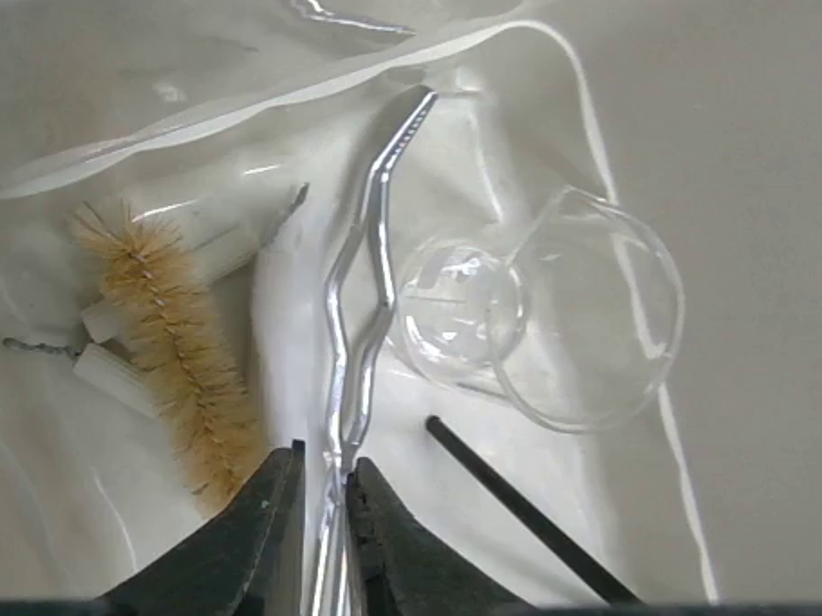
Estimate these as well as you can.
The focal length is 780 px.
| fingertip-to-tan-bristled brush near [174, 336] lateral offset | Left by 4.6 centimeters |
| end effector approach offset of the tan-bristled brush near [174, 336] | 7.9 centimeters |
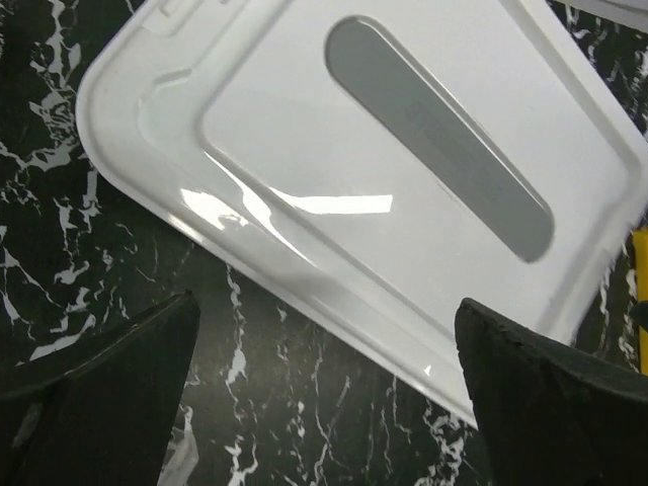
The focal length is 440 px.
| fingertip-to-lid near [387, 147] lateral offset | Right by 2.9 centimeters |
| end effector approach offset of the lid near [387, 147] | 8.5 centimeters |
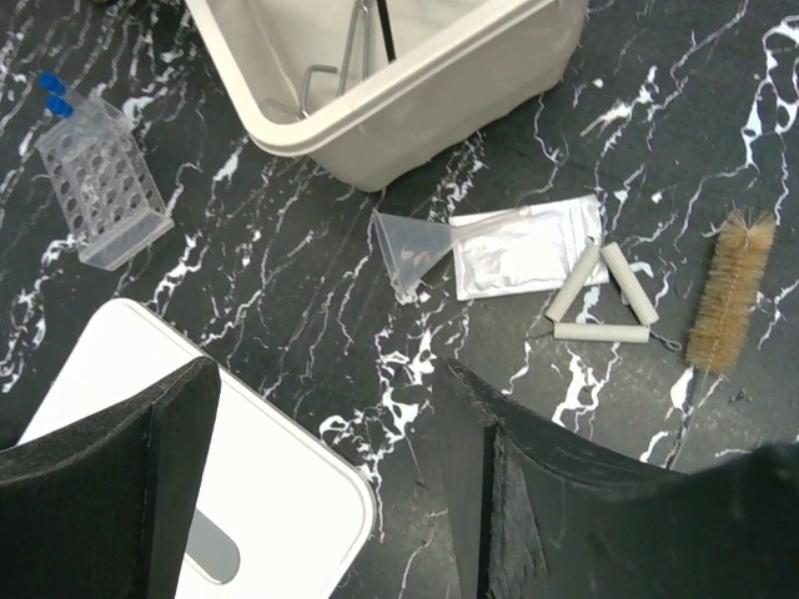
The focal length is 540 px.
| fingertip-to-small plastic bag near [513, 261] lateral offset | Right by 12.0 centimeters |
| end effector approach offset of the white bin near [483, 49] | 19.2 centimeters |
